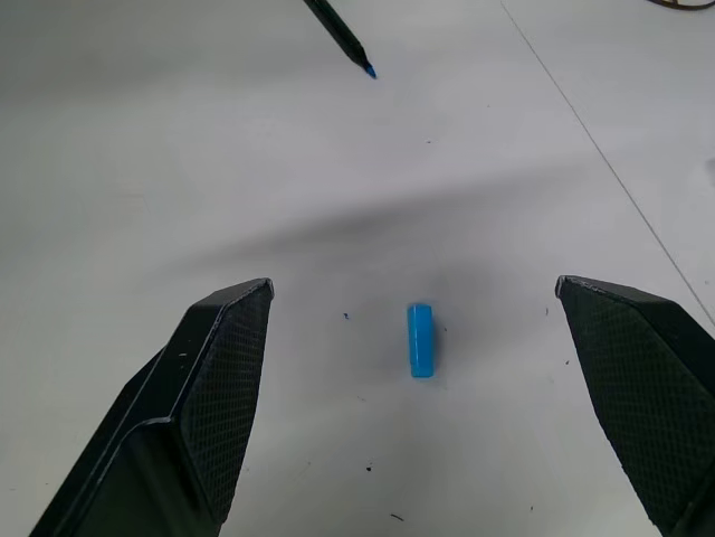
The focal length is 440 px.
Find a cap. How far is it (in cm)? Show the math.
Position in the image: (421, 339)
Edges: (420, 304), (420, 378)
Span in pixels = 378 - 304 = 74 px
Physical span: about 3.6 cm
Distance = focal length * physical span / span in pixels = 440 * 3.6 / 74 = 21.4 cm
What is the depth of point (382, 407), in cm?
18.1
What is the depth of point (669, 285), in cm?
26.9
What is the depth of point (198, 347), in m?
0.067
